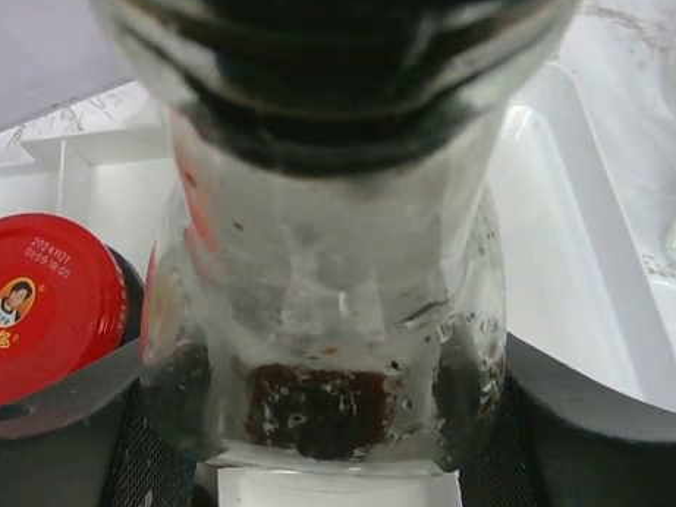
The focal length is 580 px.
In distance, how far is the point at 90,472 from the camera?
0.236ft

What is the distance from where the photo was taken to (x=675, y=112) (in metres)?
0.341

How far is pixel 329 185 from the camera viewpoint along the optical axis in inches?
2.48

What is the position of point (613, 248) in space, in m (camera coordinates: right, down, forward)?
(0.141, -0.003, 0.293)

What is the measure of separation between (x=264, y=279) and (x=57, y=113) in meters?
0.345

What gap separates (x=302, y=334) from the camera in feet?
0.248

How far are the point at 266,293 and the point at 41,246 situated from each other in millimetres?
133

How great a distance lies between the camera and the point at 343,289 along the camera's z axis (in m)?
0.073

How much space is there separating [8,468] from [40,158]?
12.36 inches

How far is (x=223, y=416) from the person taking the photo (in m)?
0.079

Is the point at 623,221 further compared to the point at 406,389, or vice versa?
the point at 623,221

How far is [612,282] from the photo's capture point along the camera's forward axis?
299mm

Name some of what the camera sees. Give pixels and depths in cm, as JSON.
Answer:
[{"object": "dark-sauce cruet", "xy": [326, 318], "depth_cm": 7.5}]

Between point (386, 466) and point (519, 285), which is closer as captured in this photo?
point (386, 466)

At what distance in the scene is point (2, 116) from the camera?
1.177 ft

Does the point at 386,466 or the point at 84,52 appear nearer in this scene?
the point at 386,466

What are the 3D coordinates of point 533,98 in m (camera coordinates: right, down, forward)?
(0.116, -0.092, 0.338)
